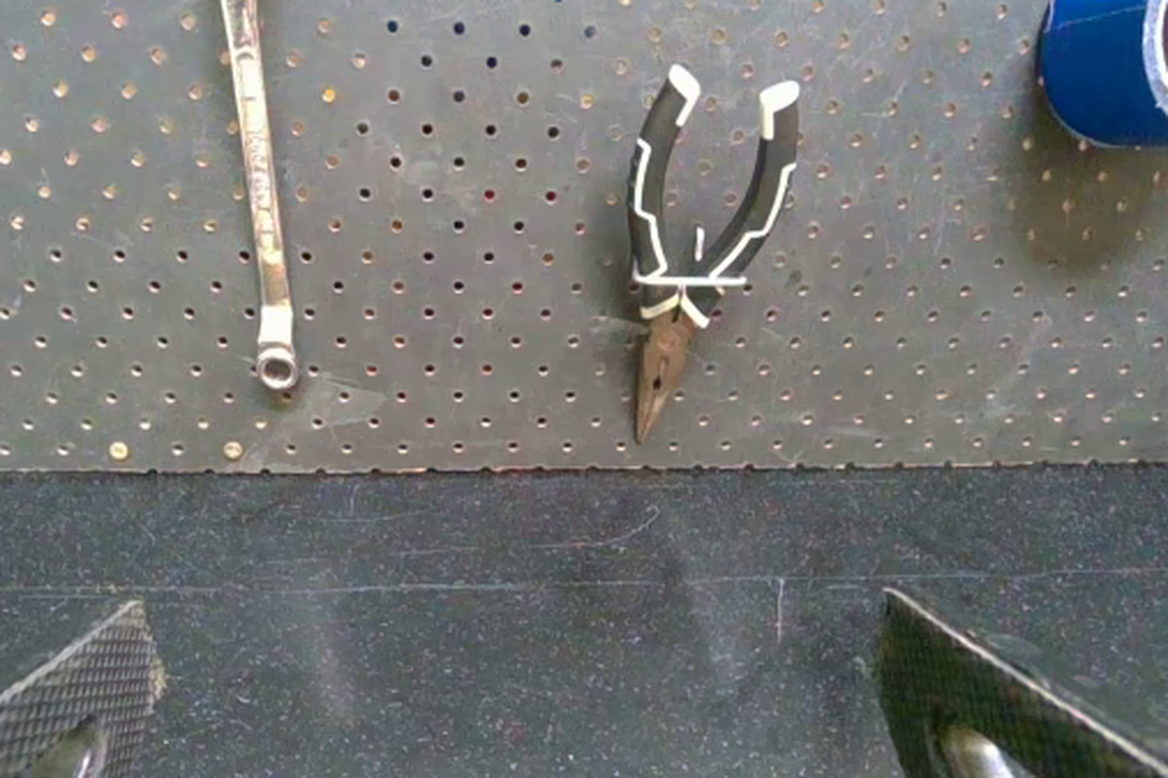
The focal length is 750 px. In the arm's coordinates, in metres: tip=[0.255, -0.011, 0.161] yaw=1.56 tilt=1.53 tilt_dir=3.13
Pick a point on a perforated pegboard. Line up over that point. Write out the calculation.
Perforated pegboard: pixel (8, 294)
Spot straight below the gripper: below the image
Error right in the image: about -0.219 m
Error up in the image: about 0.211 m
Image right, in the arm's axes = (cos(yaw), sin(yaw)) = (cos(1.56), sin(1.56)) = (0.011, 1.000)
Image up, in the arm's axes = (-sin(yaw), cos(yaw)) = (-1.000, 0.011)
Move = error right * image right + error up * image up = -0.219 * (0.011, 1.000) + 0.211 * (-1.000, 0.011) = (-0.213, -0.217) m
Target = tip + move = (0.255, -0.011) + (-0.213, -0.217) = (0.042, -0.228) m
Distance to move = sqrt((-0.213)^2 + (-0.217)^2) = 0.304 m
Lined up before the move (within 0.02 m)? 0.304 >= 0.02, so no
